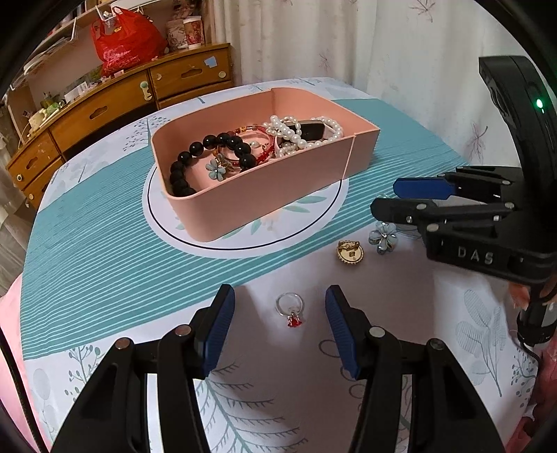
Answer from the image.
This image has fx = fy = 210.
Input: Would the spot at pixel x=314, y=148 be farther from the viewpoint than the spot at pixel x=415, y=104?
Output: No.
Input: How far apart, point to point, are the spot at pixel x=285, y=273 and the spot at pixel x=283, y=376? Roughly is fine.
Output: Around 64 mm, point to point.
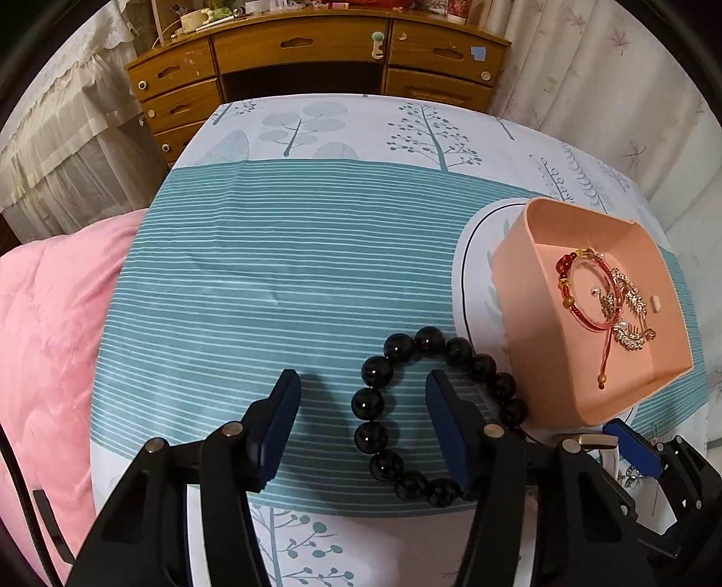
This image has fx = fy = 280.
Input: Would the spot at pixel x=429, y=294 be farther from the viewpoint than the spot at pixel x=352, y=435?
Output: Yes.
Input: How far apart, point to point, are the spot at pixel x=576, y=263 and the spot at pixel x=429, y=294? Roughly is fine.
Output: Around 121 mm, point to point.
